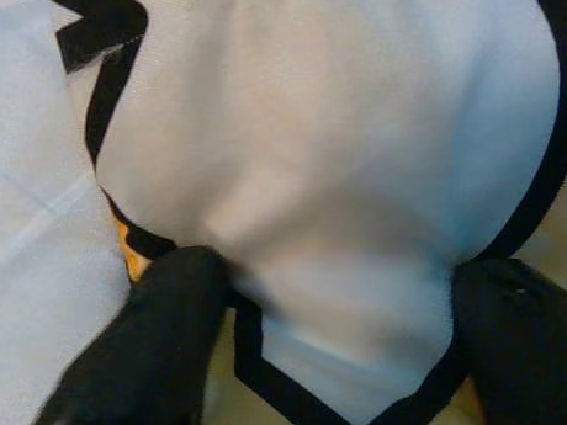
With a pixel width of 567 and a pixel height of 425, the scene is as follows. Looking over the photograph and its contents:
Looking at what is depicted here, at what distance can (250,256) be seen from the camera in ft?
0.30

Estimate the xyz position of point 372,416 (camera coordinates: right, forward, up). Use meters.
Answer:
(0.016, 0.089, -0.038)

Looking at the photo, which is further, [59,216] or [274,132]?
[59,216]

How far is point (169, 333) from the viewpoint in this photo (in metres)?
0.07

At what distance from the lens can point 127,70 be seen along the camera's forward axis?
85mm

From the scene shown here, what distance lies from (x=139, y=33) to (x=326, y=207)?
0.136 feet

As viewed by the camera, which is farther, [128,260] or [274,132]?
[128,260]

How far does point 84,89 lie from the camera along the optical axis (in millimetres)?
89

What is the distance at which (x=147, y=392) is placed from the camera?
62 millimetres

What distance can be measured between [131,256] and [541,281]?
3.03 inches

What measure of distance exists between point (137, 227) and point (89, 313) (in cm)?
3.1

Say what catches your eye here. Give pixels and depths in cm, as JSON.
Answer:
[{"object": "fabric", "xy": [319, 227], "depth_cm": 8.4}]

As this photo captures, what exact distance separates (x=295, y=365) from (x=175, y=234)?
0.109 feet

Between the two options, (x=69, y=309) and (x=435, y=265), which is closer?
(x=435, y=265)

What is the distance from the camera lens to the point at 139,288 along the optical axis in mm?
82

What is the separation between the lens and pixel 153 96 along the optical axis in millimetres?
84

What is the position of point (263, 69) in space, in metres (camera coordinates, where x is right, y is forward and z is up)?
(-0.003, 0.080, 0.022)

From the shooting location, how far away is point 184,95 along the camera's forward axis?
0.273 ft
